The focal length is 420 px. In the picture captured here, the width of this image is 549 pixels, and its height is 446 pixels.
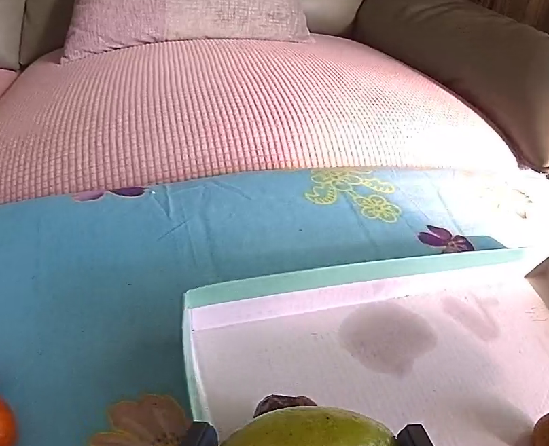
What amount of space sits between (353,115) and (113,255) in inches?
12.44

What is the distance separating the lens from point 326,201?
1.074 ft

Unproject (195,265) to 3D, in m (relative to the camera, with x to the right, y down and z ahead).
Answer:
(-0.050, 0.026, 0.259)

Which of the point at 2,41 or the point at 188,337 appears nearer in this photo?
the point at 188,337

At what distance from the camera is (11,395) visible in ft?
0.58

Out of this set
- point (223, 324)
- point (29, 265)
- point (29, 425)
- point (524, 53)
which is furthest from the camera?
point (524, 53)

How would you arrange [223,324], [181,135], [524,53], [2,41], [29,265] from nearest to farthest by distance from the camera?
[223,324]
[29,265]
[181,135]
[524,53]
[2,41]

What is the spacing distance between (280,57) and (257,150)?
0.24 meters

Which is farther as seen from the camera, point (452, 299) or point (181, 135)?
point (181, 135)

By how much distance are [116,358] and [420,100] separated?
496 mm

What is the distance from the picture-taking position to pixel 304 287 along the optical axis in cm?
22.5

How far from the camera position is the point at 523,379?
21.5 cm

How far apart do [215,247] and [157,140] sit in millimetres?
168

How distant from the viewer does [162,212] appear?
0.968 ft

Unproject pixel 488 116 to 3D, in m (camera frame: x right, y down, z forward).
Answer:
(0.321, -0.182, 0.576)

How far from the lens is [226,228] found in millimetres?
288

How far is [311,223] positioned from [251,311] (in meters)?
0.10

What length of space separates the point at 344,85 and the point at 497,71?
0.28m

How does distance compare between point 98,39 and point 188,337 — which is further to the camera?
point 98,39

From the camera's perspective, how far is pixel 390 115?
0.48 metres

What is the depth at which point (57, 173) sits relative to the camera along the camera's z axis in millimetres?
347

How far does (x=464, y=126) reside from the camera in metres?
0.52

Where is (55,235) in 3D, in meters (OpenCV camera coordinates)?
(-0.154, 0.002, 0.267)
